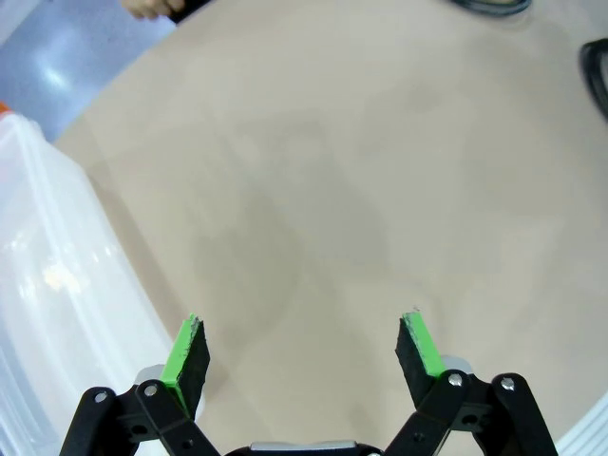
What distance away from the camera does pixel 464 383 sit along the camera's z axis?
3.72 inches

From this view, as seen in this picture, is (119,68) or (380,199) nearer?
(380,199)

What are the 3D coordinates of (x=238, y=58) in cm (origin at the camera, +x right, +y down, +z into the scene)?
(-6.5, -18.2, 31.9)

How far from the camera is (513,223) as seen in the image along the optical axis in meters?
0.264

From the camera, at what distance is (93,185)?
0.327m

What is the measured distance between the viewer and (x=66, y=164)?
27.4 centimetres

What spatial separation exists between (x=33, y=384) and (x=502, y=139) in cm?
54.5

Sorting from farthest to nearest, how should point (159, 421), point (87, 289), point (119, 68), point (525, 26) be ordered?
point (119, 68)
point (525, 26)
point (87, 289)
point (159, 421)

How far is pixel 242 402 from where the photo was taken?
0.280 m

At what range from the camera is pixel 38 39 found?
1.651 m

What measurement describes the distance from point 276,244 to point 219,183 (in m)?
0.078

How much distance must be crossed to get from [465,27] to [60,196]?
420mm

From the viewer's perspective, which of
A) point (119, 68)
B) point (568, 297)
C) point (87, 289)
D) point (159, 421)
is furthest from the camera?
point (119, 68)

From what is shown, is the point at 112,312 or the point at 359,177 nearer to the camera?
the point at 112,312

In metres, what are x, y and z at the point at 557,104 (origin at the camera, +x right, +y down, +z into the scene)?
(0.262, -0.134, 0.267)

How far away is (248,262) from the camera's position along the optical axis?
0.962 feet

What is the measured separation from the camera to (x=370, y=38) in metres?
0.301

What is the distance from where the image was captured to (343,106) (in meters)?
0.297

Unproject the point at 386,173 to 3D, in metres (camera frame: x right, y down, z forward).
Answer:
(0.071, -0.053, 0.285)

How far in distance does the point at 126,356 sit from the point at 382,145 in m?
0.260

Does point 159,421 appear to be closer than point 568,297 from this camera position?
Yes

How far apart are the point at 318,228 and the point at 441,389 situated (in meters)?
0.204

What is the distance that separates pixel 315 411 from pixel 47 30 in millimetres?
2804
